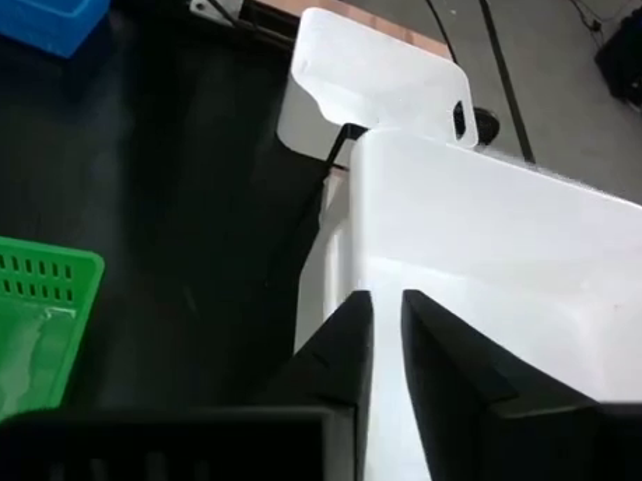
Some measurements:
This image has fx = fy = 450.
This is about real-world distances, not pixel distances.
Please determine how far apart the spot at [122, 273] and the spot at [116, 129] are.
14.2 centimetres

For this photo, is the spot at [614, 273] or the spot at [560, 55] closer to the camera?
the spot at [614, 273]

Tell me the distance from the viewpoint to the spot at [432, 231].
21.7 centimetres

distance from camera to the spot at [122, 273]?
34.5 centimetres

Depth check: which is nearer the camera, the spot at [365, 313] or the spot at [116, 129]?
the spot at [365, 313]

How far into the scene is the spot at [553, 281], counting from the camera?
24.8 centimetres

